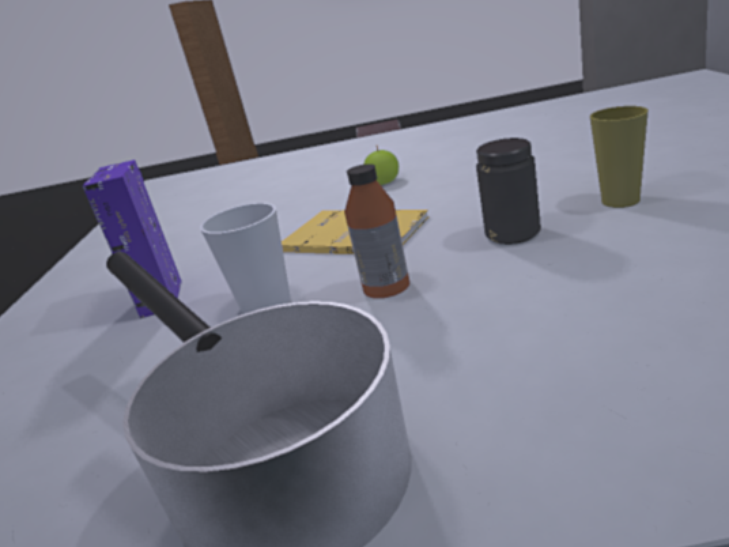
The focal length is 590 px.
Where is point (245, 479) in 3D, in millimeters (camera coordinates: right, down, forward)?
(-61, 107, 317)

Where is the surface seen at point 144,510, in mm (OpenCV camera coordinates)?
(-154, 168, 437)

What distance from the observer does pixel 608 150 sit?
682mm

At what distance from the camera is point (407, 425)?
453 millimetres

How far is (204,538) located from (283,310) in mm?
169

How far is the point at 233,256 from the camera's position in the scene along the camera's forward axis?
622mm

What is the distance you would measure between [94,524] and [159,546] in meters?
0.064

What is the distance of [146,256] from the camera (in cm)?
69.0

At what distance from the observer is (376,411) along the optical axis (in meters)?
0.349

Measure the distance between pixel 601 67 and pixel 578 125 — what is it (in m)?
0.782

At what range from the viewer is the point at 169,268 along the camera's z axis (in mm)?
745

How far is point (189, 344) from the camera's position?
44.4 cm

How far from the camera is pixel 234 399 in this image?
1.567ft

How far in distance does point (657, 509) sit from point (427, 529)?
13.6 centimetres

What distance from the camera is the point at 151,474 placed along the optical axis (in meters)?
0.340

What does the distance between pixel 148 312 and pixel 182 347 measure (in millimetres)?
304

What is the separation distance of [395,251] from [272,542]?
0.340 meters

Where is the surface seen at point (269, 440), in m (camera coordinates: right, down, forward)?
(-0.072, 0.128, 0.467)
